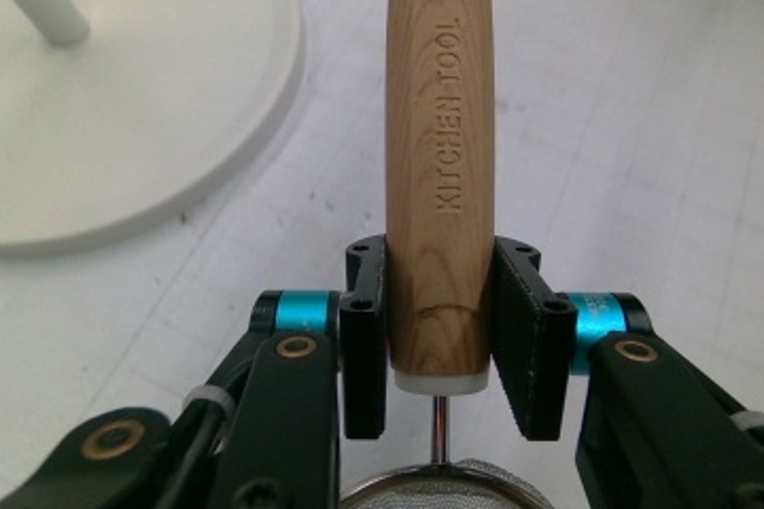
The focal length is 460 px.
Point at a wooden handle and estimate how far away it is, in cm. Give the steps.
Pixel: (440, 79)
Edges: (387, 197), (493, 197)
Span in the image = 493 - 387 = 106 px
True span ~ 2.4 cm
Distance = focal length * true span / span in the image = 460 * 2.4 / 106 = 10.4 cm
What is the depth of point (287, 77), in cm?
20.3
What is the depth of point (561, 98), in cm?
21.5
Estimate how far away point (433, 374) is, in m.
0.098
